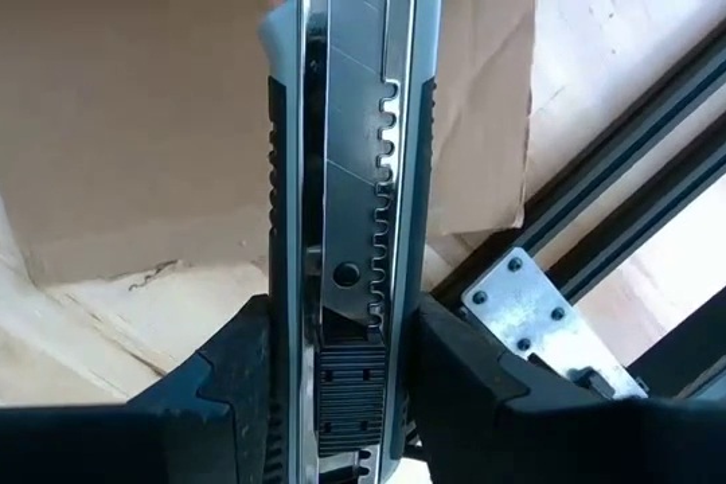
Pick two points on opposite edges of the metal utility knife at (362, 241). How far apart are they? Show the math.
Physical size ≈ 3.1 cm
Edges: (270, 241), (422, 241)
Size in pixels = 422 - 270 = 152 px
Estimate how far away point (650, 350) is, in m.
0.34
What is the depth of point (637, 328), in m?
0.32
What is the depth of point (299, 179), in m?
0.09
